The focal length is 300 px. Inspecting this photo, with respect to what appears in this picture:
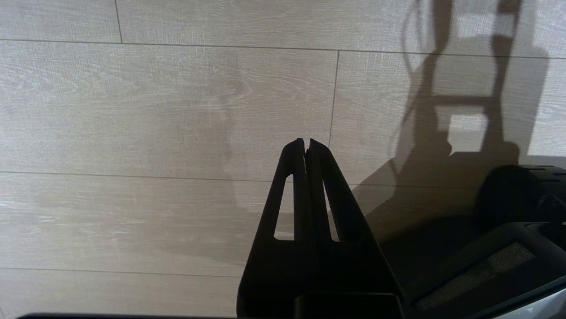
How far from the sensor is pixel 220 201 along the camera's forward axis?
0.486m

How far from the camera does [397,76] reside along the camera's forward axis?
40.9cm

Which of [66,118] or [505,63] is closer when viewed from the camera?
[505,63]

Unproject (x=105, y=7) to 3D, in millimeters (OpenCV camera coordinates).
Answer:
(-225, -193, 379)

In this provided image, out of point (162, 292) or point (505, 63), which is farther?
point (162, 292)

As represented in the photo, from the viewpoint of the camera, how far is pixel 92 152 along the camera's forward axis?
1.499 ft

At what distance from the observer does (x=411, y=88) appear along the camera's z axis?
41.5 cm

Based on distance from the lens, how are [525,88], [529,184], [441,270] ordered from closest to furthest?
1. [441,270]
2. [529,184]
3. [525,88]

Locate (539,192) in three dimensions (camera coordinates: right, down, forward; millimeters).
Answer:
(307, 39, 363)

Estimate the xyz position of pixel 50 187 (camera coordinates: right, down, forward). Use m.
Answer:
(-0.379, 0.046, 0.484)

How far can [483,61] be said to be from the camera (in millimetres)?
401

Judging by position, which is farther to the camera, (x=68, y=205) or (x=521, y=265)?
(x=68, y=205)

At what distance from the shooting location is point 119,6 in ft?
1.241

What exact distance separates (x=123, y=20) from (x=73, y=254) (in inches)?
16.48

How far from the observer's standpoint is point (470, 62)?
0.401 m

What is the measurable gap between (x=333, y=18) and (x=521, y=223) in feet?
1.010

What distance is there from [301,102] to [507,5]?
0.909 ft

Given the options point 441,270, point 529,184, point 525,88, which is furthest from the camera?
point 525,88

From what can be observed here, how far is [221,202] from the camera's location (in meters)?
0.488

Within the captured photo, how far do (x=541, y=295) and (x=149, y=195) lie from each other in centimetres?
48.8

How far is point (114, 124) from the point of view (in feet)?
1.440

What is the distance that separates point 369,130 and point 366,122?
0.043 ft

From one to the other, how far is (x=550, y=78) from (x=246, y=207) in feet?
1.517
